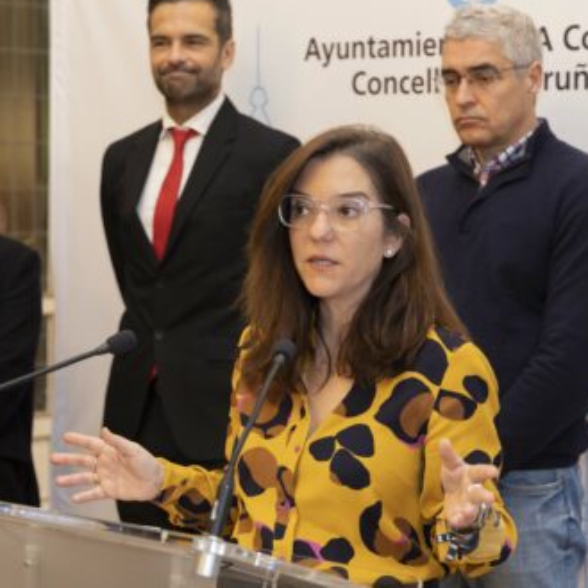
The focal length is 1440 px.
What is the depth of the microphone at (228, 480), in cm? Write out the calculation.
Opposite edges: (284, 339), (201, 577)
Physical size parallel to the image plane ≈ 31.6 cm
Size in the image = √((284 - 201)² + (577 - 339)²) = 252 px
Depth = focal length · physical size / size in the image = 1440 · 31.6 / 252 = 180.6 cm
